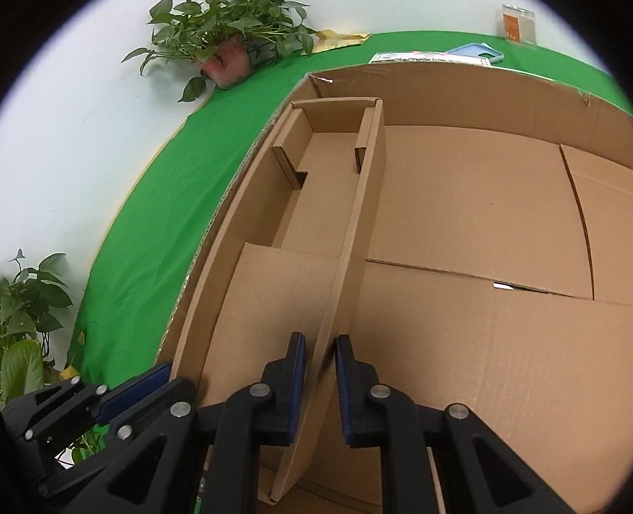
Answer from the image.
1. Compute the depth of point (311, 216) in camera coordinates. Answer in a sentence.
Point (311, 216) appears at a camera distance of 18.6 centimeters.
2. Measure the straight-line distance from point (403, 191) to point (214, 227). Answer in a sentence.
Between point (403, 191) and point (214, 227), the distance is 14.4 centimeters.
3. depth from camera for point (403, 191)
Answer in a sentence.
From the lens, point (403, 191) is about 19.5 centimeters away.
